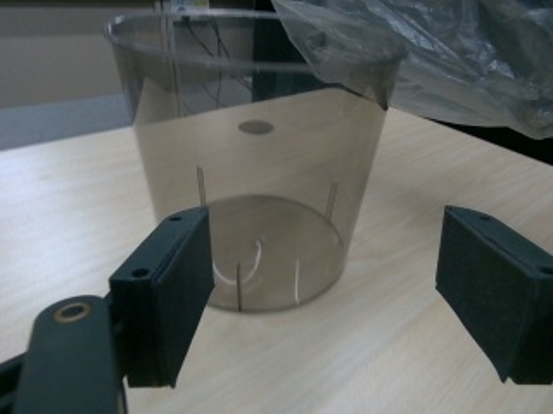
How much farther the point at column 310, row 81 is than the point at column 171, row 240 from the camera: 7 cm.
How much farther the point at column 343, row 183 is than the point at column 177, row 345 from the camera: 12 cm.
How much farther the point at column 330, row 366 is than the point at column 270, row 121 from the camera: 5 cm.
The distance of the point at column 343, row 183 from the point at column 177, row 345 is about 14 cm.
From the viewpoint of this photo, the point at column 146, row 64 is 17 cm away.
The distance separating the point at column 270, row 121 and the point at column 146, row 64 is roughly 6 cm.
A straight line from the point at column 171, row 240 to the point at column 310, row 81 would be 10 cm long.
